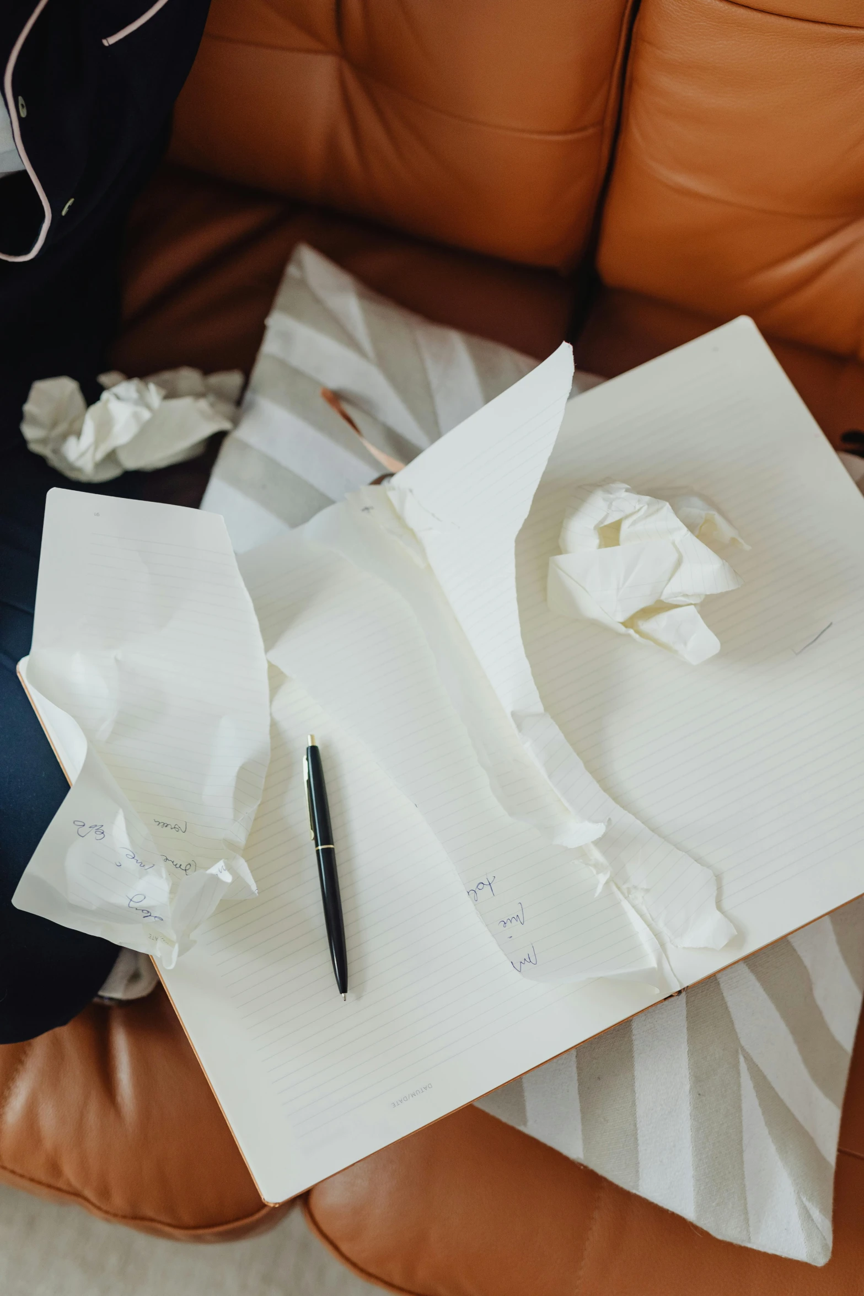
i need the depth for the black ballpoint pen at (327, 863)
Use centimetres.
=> About 55.3 centimetres.
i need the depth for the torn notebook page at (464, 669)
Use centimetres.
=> About 59.2 centimetres.
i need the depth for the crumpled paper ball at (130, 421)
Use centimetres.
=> About 73.3 centimetres.
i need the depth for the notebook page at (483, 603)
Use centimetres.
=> About 58.0 centimetres.
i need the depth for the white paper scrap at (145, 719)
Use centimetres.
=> About 56.9 centimetres.
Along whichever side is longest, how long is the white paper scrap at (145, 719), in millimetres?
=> 229 millimetres end to end.
